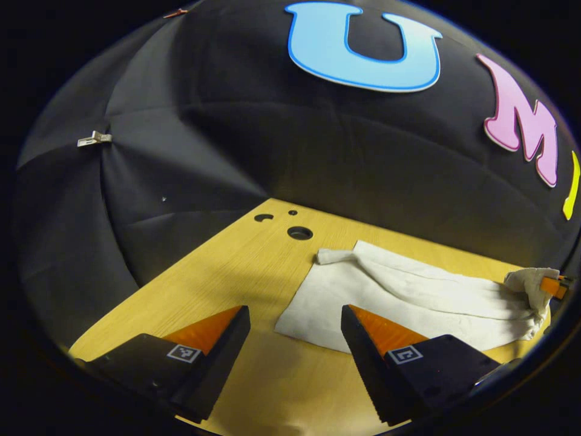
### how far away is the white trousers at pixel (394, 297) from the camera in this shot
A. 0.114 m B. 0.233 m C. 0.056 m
B.

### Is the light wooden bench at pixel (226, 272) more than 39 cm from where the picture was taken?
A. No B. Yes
A.

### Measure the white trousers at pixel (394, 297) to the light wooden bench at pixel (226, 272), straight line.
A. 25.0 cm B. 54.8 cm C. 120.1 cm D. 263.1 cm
A.

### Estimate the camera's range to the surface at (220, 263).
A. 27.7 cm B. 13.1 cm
A.

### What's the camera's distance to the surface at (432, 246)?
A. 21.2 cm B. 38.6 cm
B.

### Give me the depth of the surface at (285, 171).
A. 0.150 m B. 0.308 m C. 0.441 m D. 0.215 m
C.

